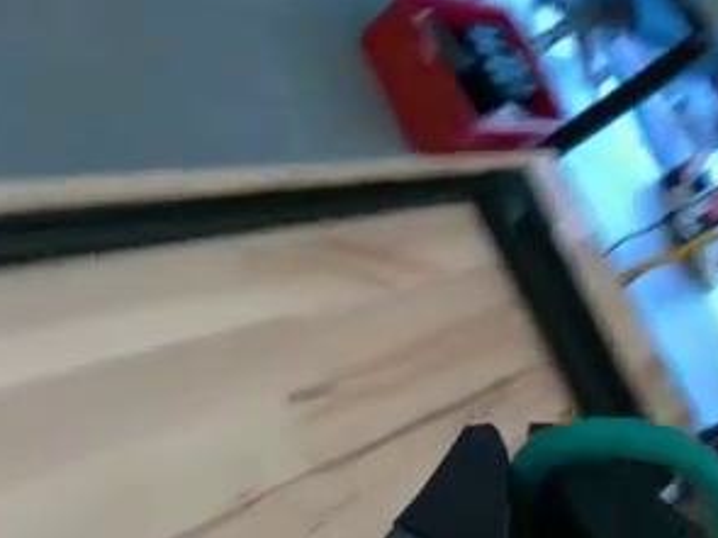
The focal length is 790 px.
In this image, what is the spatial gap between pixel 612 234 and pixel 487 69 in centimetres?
79.3

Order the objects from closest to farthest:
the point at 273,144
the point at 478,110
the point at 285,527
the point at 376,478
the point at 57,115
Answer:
the point at 285,527 → the point at 376,478 → the point at 57,115 → the point at 273,144 → the point at 478,110

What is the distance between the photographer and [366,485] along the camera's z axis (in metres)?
0.441

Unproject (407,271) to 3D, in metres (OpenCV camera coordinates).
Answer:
(0.035, 0.002, 0.556)

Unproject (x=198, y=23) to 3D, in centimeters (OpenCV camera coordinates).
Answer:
(-34.9, -53.9, 181.5)

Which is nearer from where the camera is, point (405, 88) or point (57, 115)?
point (57, 115)

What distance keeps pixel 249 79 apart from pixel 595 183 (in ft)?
4.685

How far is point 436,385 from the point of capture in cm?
51.9

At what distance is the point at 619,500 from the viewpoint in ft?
0.243

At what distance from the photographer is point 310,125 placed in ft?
6.268

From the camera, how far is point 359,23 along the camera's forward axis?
2277 mm

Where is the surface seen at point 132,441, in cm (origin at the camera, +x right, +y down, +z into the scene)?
(-10.3, 8.0, 36.7)

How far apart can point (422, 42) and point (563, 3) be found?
47.22 inches

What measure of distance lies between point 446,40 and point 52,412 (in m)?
1.980

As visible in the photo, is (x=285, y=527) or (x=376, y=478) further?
(x=376, y=478)

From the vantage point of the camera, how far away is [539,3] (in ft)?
10.107

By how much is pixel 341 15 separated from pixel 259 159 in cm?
70.5

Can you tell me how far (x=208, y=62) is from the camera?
5.806 feet

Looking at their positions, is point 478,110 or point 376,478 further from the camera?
point 478,110

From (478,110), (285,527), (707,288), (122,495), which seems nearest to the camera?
(122,495)

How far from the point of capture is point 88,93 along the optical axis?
1513 millimetres

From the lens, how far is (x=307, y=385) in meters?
0.449

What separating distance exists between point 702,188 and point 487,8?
1.315 m
